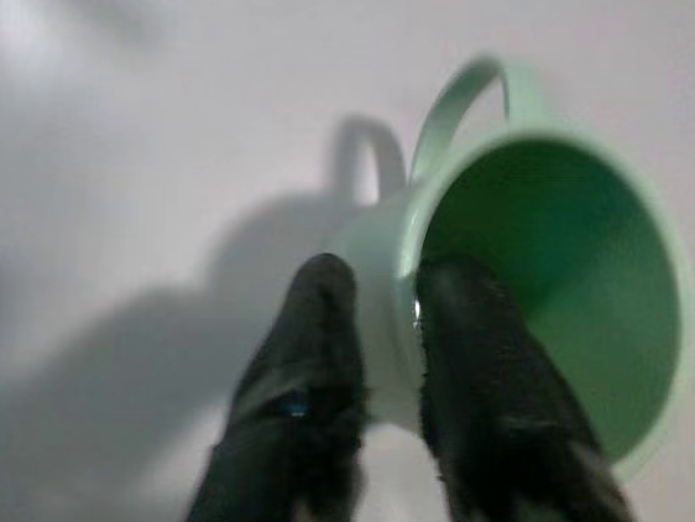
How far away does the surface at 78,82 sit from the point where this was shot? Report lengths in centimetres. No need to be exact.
approx. 15 centimetres
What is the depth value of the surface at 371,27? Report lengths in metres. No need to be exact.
approx. 0.18 metres
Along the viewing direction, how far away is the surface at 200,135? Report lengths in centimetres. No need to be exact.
approx. 16 centimetres
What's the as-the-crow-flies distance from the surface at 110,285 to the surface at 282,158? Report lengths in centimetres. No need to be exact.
approx. 6 centimetres
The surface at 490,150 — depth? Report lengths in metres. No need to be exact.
approx. 0.11 metres
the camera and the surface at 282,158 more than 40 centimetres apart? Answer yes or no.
no
